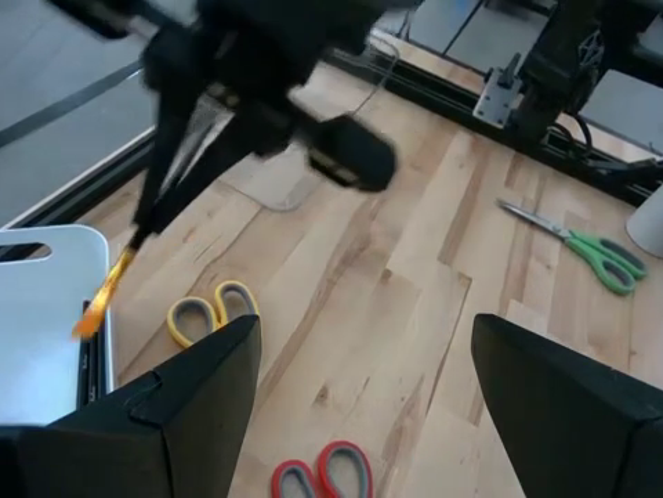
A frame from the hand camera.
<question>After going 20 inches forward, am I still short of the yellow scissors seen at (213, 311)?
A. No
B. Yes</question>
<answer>A</answer>
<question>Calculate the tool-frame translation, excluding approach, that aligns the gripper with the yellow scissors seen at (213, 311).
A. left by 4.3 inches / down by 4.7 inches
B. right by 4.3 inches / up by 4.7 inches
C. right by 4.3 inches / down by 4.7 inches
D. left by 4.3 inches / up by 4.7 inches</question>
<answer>A</answer>
